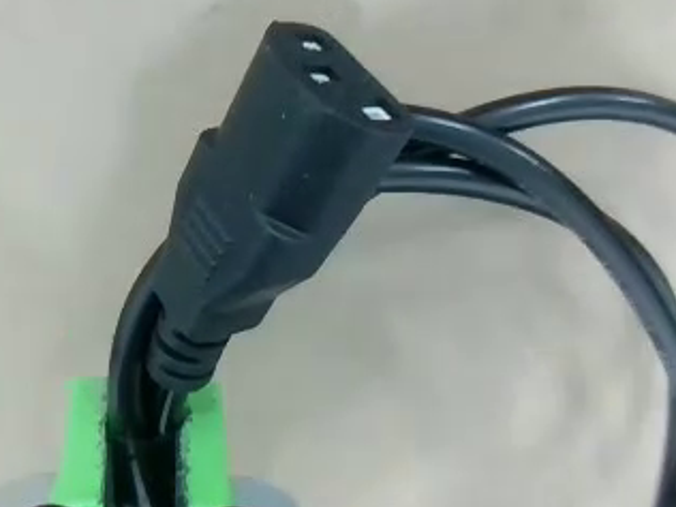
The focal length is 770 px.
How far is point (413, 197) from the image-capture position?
6.90 inches

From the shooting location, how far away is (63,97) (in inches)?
6.06

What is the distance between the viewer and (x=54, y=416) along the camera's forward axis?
188 mm

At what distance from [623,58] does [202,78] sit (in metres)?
0.096

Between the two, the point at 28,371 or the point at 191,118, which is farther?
the point at 28,371

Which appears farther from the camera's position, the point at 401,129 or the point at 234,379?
the point at 234,379

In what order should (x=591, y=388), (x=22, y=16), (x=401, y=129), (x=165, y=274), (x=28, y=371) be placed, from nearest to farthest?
(x=401, y=129)
(x=165, y=274)
(x=22, y=16)
(x=28, y=371)
(x=591, y=388)

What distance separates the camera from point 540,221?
18.3 cm

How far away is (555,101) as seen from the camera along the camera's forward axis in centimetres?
15.5

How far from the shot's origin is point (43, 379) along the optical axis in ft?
0.600

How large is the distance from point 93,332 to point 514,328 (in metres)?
0.105

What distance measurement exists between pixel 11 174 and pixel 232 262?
0.266 feet

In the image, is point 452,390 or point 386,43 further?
point 452,390

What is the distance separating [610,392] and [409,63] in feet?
0.363

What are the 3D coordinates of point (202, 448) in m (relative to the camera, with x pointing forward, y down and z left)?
(0.119, 0.031, 0.021)

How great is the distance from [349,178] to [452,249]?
0.293 feet

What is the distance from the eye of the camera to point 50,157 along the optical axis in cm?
15.9

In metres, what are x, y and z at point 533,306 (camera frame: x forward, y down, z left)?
(0.193, 0.014, -0.050)

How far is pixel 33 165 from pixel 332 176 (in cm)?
9.1

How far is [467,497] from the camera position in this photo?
21.8cm

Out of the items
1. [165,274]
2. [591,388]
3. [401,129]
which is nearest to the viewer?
[401,129]

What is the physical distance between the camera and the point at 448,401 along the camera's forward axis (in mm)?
202

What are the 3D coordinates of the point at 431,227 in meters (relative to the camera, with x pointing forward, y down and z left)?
(0.179, -0.006, -0.022)
